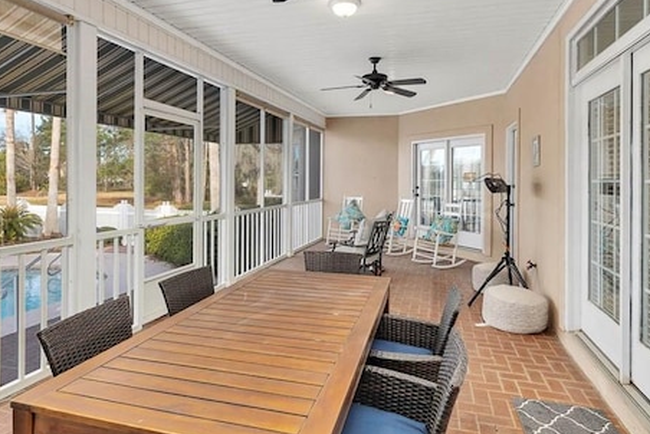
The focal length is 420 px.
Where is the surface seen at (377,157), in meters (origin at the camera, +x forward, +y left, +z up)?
(8.94, -1.12, 1.30)

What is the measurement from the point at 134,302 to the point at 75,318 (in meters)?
2.24

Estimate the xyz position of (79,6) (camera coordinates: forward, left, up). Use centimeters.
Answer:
(291, 177, 152)

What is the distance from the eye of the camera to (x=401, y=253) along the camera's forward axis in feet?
25.8

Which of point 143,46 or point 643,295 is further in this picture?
point 143,46

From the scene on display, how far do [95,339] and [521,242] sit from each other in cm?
496

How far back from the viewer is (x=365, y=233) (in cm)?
573

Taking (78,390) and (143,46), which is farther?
(143,46)

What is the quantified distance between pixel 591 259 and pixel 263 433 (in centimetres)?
310

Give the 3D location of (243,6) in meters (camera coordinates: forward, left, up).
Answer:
(3.47, 0.69, 1.80)

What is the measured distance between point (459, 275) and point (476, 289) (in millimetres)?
1318

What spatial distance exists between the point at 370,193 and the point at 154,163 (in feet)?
18.9

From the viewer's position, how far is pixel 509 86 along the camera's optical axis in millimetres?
6153

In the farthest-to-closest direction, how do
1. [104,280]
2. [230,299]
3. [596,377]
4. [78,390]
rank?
[104,280]
[596,377]
[230,299]
[78,390]

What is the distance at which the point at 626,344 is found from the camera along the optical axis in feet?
8.52

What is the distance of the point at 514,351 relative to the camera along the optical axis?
3.45 metres

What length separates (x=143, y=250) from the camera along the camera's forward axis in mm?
3754

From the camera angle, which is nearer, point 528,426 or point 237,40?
point 528,426

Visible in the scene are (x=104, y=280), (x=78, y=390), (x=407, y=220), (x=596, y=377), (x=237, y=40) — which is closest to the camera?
(x=78, y=390)

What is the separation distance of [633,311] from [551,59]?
7.93 feet

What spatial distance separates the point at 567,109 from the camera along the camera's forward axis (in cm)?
340

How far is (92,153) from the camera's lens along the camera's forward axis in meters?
3.06

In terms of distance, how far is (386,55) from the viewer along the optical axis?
481 cm
